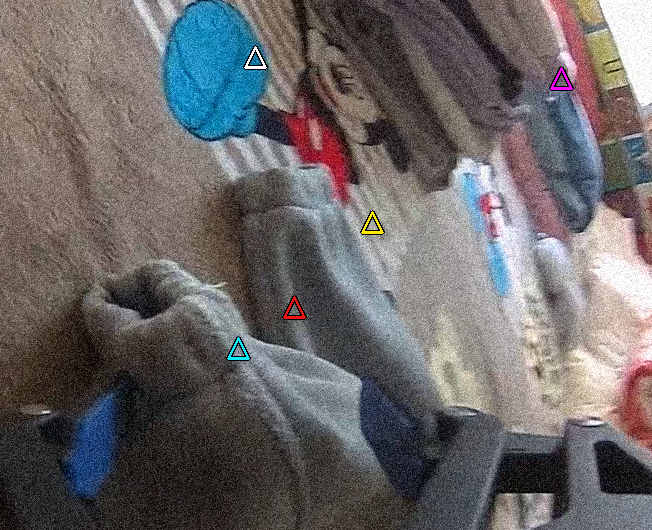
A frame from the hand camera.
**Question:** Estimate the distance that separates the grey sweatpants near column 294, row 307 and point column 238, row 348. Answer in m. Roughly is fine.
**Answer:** roughly 0.13 metres

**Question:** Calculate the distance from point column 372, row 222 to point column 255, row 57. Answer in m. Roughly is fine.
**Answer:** roughly 0.15 metres

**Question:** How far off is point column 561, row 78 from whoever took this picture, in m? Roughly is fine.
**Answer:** roughly 0.57 metres

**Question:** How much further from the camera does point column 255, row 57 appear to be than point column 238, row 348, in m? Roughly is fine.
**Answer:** roughly 0.20 metres

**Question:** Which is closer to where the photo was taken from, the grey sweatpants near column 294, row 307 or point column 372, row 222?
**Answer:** the grey sweatpants near column 294, row 307

